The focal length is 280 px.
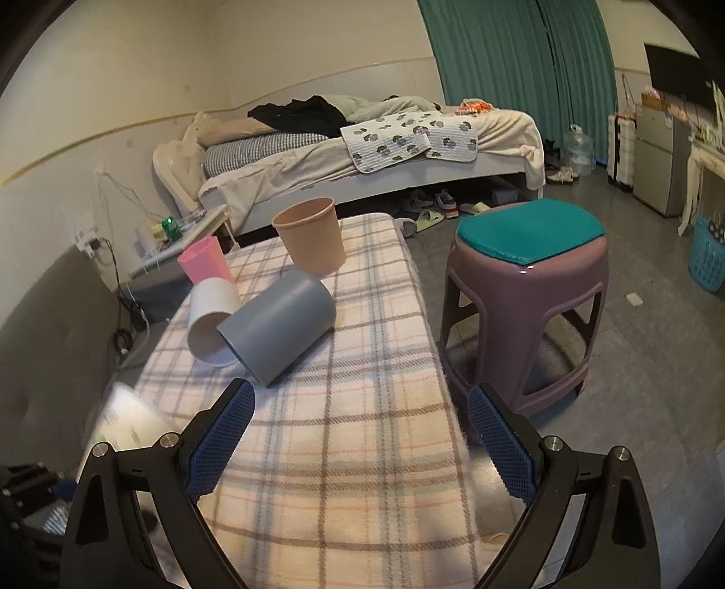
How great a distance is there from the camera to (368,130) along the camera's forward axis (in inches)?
48.55

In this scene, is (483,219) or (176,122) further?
(176,122)

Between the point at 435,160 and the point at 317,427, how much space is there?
1395 millimetres

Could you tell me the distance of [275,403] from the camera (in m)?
0.231

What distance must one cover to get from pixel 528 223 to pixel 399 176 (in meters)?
1.005

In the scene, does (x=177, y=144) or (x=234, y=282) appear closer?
(x=234, y=282)

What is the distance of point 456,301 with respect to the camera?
650 mm

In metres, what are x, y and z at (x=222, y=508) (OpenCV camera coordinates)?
(-0.110, 0.161, 0.155)

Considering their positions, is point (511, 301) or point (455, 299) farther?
point (455, 299)

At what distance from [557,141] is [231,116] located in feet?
12.077

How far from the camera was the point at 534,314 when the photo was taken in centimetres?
38.3

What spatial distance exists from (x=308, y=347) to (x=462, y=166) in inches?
54.15

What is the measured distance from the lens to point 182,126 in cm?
136.4

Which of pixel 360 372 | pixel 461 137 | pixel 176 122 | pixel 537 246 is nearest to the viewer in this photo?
pixel 360 372

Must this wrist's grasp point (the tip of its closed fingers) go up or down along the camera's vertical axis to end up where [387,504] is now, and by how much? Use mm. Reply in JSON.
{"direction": "down", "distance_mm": 91}

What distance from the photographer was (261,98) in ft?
6.932

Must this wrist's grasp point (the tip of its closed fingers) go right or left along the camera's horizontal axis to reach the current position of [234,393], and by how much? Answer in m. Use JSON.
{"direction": "left", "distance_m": 0.049}

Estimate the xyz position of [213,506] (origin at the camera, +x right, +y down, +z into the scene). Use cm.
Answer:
(-11.9, 16.2, 15.6)

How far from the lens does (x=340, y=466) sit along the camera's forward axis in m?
0.174

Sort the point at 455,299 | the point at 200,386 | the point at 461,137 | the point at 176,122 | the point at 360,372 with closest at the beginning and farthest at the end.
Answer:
the point at 360,372 → the point at 200,386 → the point at 455,299 → the point at 461,137 → the point at 176,122

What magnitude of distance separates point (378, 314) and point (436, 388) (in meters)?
0.108

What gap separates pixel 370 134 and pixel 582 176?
6.760 ft

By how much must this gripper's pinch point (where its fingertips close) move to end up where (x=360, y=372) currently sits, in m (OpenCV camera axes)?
(-0.003, 0.022, 0.109)

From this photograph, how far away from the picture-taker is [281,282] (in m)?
0.254

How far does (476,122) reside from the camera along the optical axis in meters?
1.130

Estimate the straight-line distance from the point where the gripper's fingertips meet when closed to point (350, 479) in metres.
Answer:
0.091

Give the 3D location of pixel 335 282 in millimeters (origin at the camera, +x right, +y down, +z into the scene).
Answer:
(-34, -28, 356)
